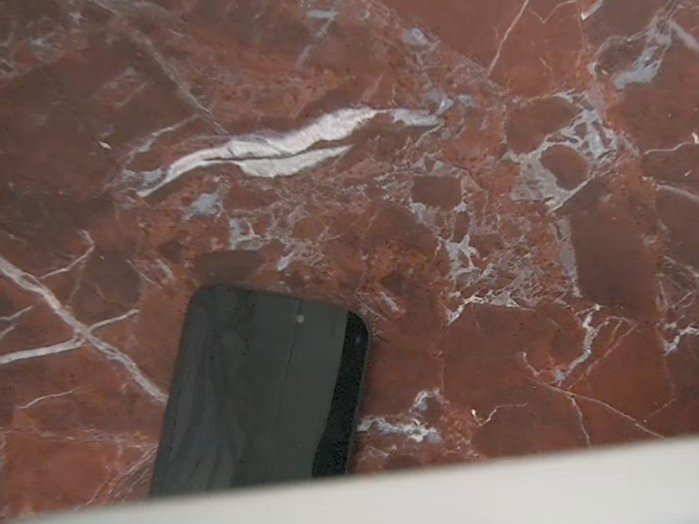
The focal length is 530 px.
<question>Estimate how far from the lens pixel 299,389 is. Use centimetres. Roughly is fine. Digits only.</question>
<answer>20</answer>
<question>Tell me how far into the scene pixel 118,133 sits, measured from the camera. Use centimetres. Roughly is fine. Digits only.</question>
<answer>23</answer>
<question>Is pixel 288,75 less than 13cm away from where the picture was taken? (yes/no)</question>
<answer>no</answer>
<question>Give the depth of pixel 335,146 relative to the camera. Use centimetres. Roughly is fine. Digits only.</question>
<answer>22</answer>
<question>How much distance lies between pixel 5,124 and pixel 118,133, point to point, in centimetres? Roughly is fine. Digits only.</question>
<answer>4</answer>
